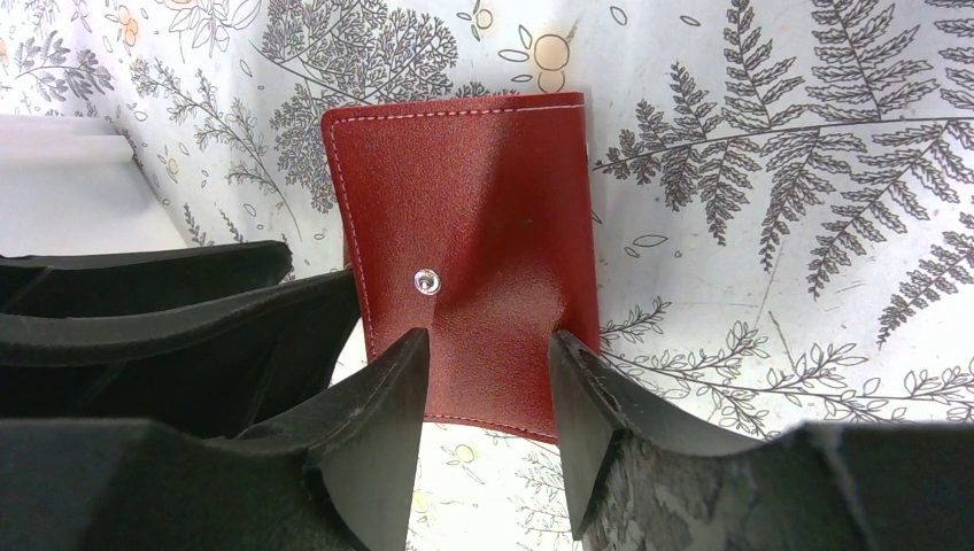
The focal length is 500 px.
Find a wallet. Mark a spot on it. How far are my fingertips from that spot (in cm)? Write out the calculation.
Where the fingertips would meet: at (489, 342), depth: about 14.9 cm
Wallet: at (461, 171), depth: about 13.6 cm
Ahead = object depth - fingertip depth = 13.6 - 14.9 = -1.3 cm
Right of the fingertips: about -0.8 cm
Down from the fingertips: about -4.8 cm
Straight-line distance = sqrt(ahead^2 + right^2 + down^2) = sqrt((-1.3)^2 + (-0.8)^2 + (-4.8)^2) = 5.0 cm
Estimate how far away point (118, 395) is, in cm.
10.8
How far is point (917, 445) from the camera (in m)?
0.033
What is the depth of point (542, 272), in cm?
14.4
